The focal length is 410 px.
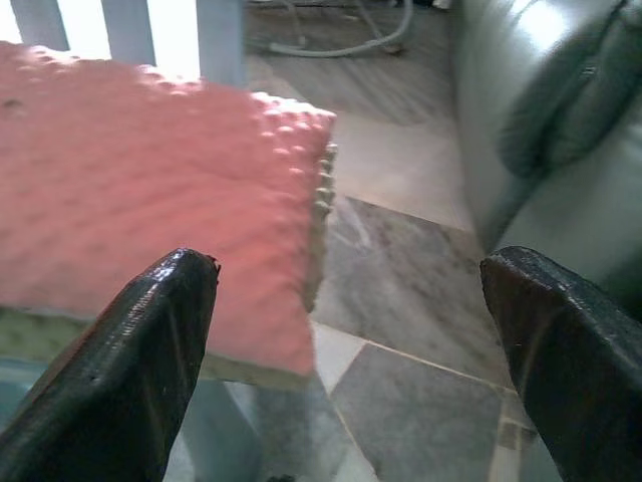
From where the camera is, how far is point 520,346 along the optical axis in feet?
0.28

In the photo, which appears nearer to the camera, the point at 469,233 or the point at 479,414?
the point at 479,414

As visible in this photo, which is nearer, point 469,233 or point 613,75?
point 613,75

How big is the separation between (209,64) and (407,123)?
0.76 metres

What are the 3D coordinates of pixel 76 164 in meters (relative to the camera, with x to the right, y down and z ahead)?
(-0.167, -0.048, 0.274)

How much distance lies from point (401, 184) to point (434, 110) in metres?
0.33

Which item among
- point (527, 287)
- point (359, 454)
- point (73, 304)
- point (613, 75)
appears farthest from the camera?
point (359, 454)

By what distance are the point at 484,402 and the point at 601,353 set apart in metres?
0.65

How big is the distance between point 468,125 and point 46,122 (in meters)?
0.74

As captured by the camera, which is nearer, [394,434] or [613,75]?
[613,75]

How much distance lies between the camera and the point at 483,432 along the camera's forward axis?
1.978 ft

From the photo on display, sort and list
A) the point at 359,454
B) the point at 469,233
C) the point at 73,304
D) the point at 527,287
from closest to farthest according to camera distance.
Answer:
the point at 527,287, the point at 73,304, the point at 359,454, the point at 469,233

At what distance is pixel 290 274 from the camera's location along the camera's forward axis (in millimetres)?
273

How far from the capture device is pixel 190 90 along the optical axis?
34.5cm

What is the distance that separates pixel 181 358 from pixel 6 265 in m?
0.24

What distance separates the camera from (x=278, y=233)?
11.07 inches

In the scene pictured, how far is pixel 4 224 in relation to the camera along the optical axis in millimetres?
251

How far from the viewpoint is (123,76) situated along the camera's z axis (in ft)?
1.12

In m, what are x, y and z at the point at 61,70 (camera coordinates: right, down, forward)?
(-0.216, -0.135, 0.335)

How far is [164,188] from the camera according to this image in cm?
27.6

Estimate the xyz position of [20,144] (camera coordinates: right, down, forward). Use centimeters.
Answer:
(-20.8, -6.2, 27.8)

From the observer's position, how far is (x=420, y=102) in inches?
45.90
